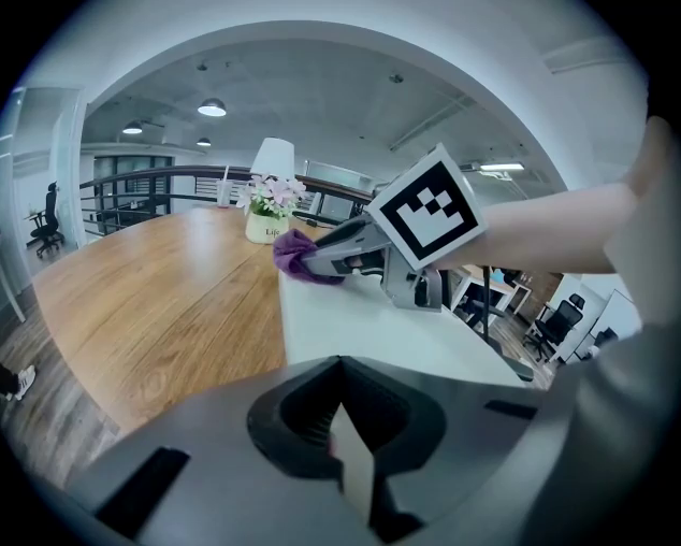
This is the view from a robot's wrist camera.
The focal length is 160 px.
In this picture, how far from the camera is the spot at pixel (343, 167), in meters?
I'd estimate 4.736 m.
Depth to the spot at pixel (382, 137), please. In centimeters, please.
Looks like 390.9 cm.
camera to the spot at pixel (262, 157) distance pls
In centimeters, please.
I'd say 59.2 cm.
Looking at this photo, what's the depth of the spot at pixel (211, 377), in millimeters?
Looks like 115 mm.
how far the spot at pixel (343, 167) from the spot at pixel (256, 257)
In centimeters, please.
556.9 cm or so.
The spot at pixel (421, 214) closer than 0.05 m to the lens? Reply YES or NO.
NO
